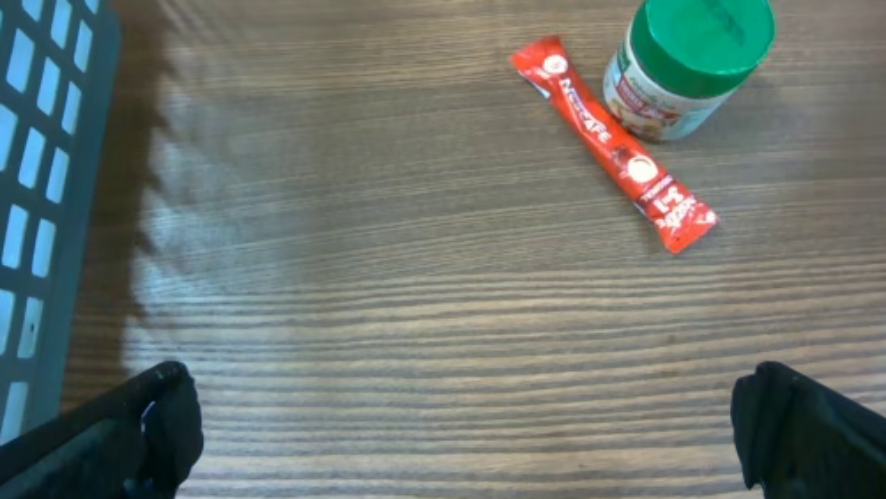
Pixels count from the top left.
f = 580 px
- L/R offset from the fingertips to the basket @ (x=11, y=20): 19.7 centimetres left
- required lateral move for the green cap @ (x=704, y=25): right
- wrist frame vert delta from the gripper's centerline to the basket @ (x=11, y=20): 3.1 centimetres up
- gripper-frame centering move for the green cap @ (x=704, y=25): 11.4 centimetres right / 2.1 centimetres up
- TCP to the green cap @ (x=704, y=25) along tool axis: 21.9 centimetres
